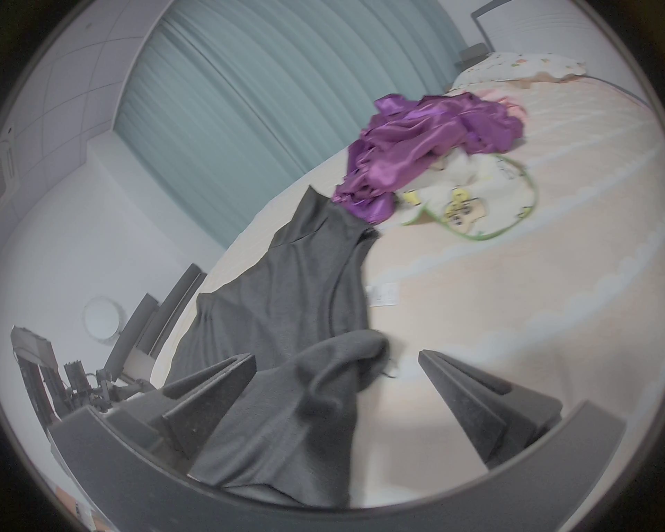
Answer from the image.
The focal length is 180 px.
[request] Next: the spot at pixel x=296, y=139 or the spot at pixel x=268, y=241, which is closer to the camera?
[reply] The spot at pixel x=268, y=241.
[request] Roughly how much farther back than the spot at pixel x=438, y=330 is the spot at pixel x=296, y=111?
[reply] About 1020 millimetres.
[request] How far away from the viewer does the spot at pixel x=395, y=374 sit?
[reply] About 97 millimetres.
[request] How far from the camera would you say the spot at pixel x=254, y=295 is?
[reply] About 278 millimetres.
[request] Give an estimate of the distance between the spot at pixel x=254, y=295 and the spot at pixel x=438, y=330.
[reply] About 264 millimetres.
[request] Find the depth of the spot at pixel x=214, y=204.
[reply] About 1822 millimetres.
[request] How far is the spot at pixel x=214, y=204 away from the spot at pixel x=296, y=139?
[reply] About 1267 millimetres.
